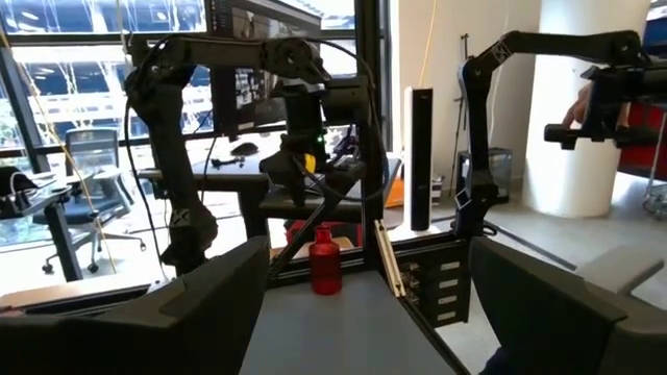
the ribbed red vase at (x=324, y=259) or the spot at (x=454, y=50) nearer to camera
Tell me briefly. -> Going with the ribbed red vase at (x=324, y=259).
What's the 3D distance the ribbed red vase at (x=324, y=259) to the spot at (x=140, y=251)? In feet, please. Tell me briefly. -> About 8.7 ft apart.
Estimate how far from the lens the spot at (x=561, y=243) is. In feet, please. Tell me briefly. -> 8.8 ft from the camera.
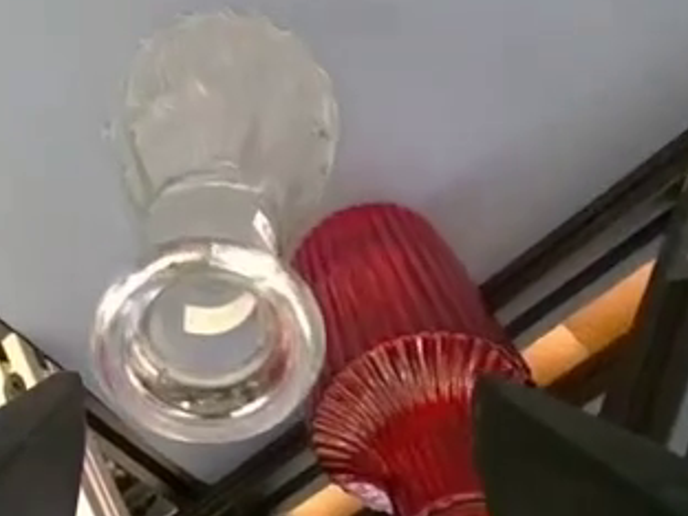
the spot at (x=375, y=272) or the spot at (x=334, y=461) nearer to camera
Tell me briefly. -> Going with the spot at (x=334, y=461).
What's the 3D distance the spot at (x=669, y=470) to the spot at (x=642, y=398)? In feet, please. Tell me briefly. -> About 0.4 ft apart.
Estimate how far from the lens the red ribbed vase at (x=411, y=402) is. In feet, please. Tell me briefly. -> 0.6 ft from the camera.
